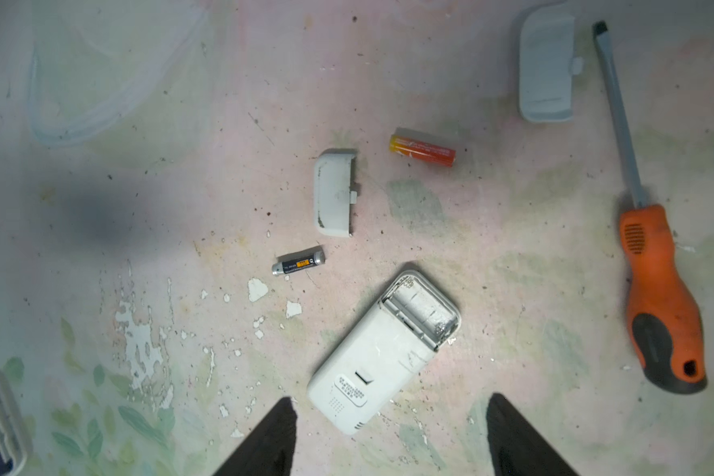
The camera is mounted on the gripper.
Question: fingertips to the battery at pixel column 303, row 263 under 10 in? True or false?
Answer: true

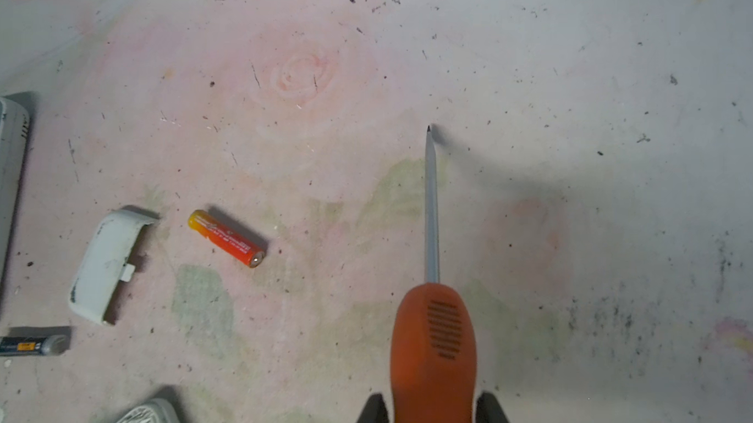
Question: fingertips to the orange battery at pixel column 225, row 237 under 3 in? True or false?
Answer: false

